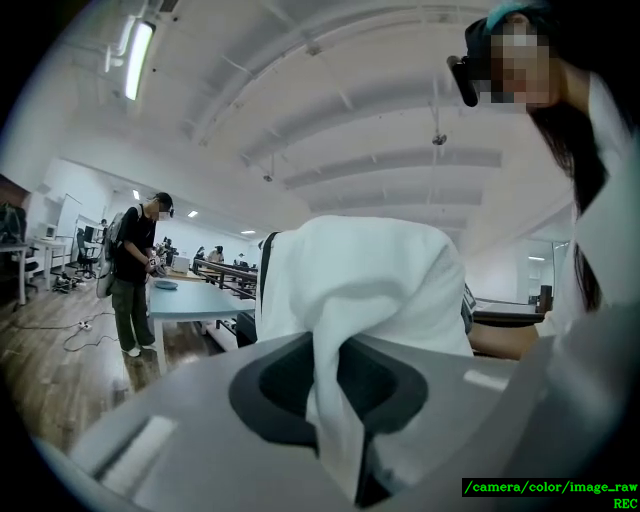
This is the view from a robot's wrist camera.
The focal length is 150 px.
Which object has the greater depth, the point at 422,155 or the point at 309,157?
point at 309,157
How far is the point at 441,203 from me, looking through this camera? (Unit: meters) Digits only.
3.6
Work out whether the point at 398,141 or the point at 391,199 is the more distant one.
point at 391,199
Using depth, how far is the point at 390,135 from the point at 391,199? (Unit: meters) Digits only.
2.3
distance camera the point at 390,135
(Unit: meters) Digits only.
2.1
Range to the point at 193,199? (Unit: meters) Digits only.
2.5
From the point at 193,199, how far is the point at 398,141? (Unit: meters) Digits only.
4.3
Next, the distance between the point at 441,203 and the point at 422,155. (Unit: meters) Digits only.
1.9
